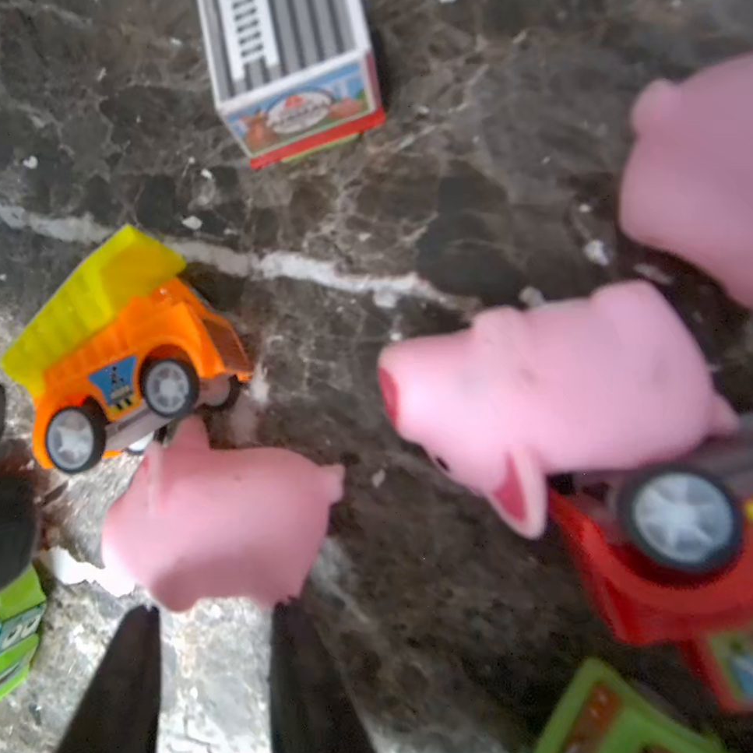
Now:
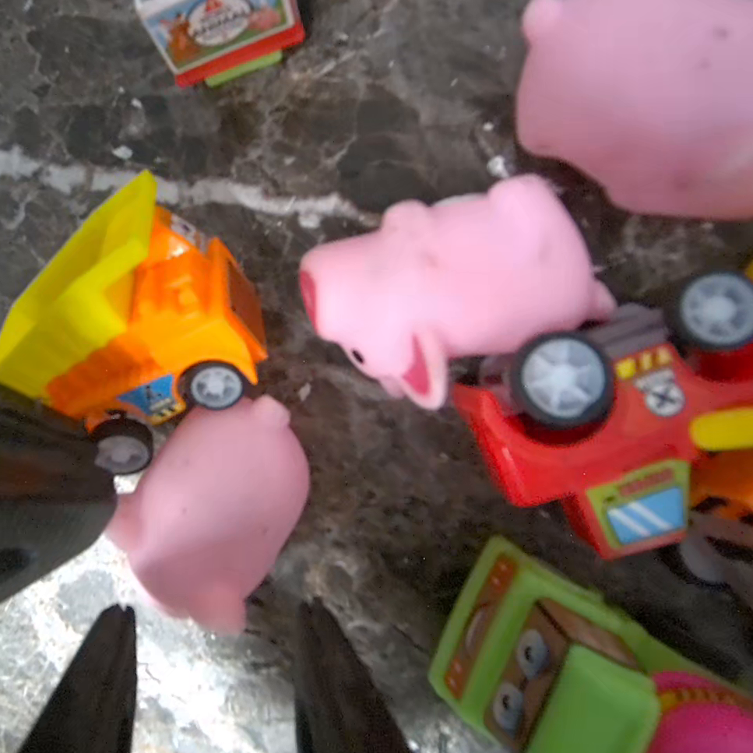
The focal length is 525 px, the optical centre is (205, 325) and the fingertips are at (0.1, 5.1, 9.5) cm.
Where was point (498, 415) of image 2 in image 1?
[602, 543]
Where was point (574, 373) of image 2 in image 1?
[694, 511]
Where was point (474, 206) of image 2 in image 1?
[576, 315]
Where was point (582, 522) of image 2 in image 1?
[700, 667]
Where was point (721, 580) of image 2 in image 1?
out of view
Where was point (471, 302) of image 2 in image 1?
[573, 421]
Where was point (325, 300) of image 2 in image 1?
[408, 405]
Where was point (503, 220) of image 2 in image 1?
[610, 333]
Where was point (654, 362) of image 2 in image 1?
out of view
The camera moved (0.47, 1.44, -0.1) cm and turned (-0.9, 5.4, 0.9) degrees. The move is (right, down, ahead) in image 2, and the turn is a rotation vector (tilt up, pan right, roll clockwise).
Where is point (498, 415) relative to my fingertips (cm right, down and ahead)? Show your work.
Match in image 1: (602, 543)
Lens distortion: small
With the camera's turn undone = (602, 543) rotated by (0.9, -5.4, -0.9) degrees = (530, 515)
Shift in y = 515 - 415 = 100 px
Pixels from centre = 515 - 325 = 190 px
Depth = (focal length * move down - pixels from centre * move ahead) / shift = (525 * 1.44 - 190 * (-0.1)) / 100 = (756 - (-19)) / 100 = 775 / 100 = 7.8 cm
Right of the camera = (x - centre x) * depth / focal length = (498 - 205) * 7.8 / 525 = 4.4 cm
Down from the camera = (y - centre y) * depth / focal length = (415 - 325) * 7.8 / 525 = 1.3 cm
From the fingertips = (right, down, depth) - fingertips = (4.4, 1.3, 7.8) - (0.1, 5.1, 9.5) = (4.3, -3.8, -1.7) cm
Is that point where the fingertips would close? no
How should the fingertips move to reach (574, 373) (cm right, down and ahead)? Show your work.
Match in image 1: (694, 511)
Lens distortion: small
With the camera's turn undone = (694, 511) rotated by (0.9, -5.4, -0.9) degrees = (609, 481)
Shift in y = 481 - 373 = 108 px
Pixels from centre = 481 - 325 = 156 px
Depth = (focal length * move down - pixels from centre * move ahead) / shift = (525 * 1.44 - 156 * (-0.1)) / 108 = (756 - (-15.6)) / 108 = 771.6 / 108 = 7.1 cm
Right of the camera = (x - centre x) * depth / focal length = (574 - 205) * 7.1 / 525 = 5.0 cm
Down from the camera = (y - centre y) * depth / focal length = (373 - 325) * 7.1 / 525 = 0.6 cm
From the fingertips = (right, down, depth) - fingertips = (5.0, 0.6, 7.1) - (0.1, 5.1, 9.5) = (4.9, -4.5, -2.4) cm
Is that point where the fingertips would close? no
